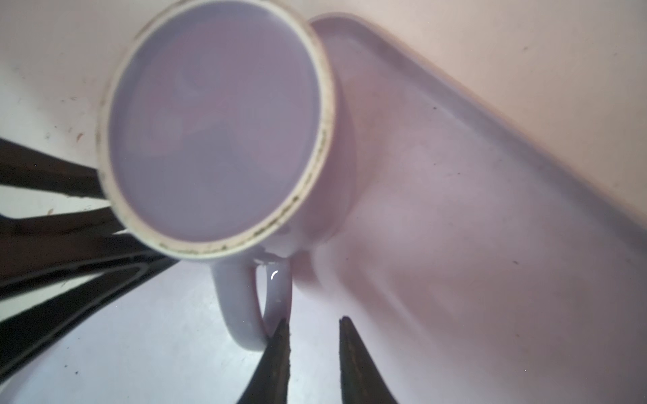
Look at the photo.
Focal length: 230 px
Question: Which is safer from a crop that removes the bottom part of the photo, the mug or the handle? Return JSON.
Answer: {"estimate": "the mug"}

Question: Pulling the tray at x=482, y=267 to centre it in the picture: is the leading edge its right or left side? Return JSON.
Answer: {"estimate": "left"}

Question: Of the right or left border of the picture, which does the mug sit nearer to? Return JSON.
Answer: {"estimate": "left"}

